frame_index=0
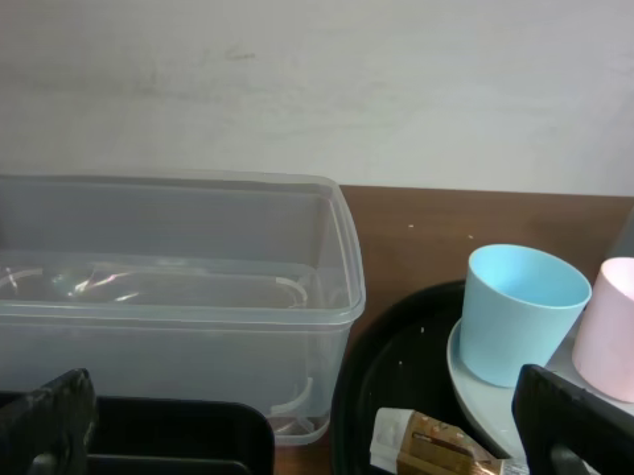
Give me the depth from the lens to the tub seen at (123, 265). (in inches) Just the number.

16.3

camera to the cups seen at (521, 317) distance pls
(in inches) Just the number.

10.8

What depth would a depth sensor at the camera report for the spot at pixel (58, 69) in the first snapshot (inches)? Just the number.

21.2

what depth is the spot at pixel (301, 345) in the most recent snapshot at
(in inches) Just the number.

9.5

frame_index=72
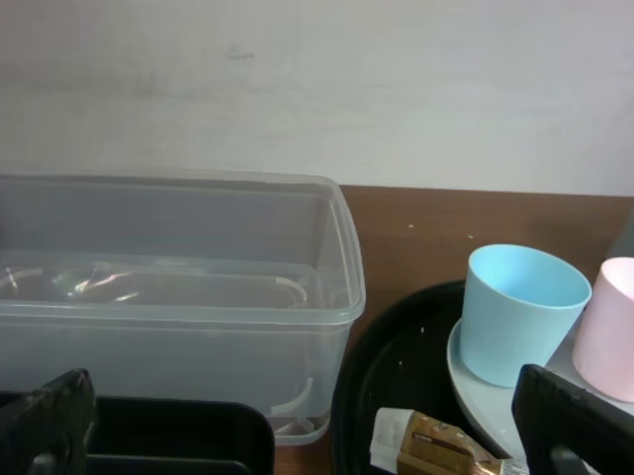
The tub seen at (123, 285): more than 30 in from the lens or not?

Nope

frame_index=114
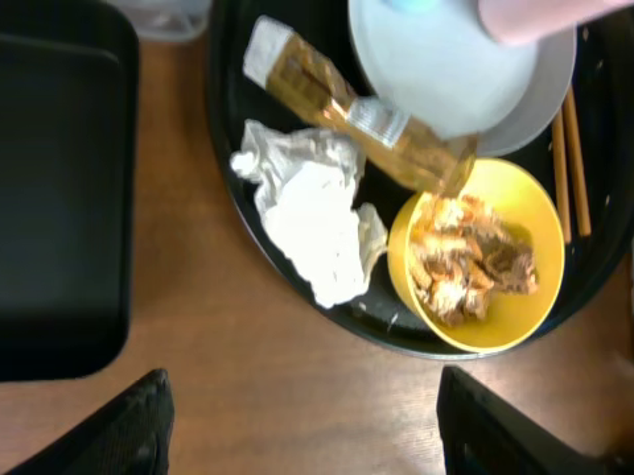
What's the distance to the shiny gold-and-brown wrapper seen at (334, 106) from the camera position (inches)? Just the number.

9.2

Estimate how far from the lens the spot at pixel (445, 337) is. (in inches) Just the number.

10.2

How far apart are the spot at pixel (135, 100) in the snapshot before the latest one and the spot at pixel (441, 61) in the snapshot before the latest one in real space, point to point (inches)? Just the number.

16.2

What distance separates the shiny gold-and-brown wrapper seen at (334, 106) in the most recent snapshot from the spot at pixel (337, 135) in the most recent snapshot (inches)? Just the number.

0.8

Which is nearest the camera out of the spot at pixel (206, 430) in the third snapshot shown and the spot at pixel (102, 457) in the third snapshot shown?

spot at pixel (102, 457) in the third snapshot shown

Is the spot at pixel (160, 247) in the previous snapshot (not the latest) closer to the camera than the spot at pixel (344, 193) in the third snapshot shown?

Nope

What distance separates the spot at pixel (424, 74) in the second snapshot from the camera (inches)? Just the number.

22.7

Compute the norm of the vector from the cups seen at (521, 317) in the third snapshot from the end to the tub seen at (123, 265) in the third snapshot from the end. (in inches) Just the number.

13.8

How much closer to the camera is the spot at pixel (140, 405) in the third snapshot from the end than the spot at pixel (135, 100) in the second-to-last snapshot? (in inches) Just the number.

12.9

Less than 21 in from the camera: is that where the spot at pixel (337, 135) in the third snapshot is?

Yep

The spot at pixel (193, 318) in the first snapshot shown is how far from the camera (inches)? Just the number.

8.8

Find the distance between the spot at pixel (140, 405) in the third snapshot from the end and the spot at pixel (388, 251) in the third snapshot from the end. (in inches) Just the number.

12.5

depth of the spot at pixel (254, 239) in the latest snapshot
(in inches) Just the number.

10.0

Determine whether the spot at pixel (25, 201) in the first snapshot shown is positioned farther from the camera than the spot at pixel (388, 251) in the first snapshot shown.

Nope

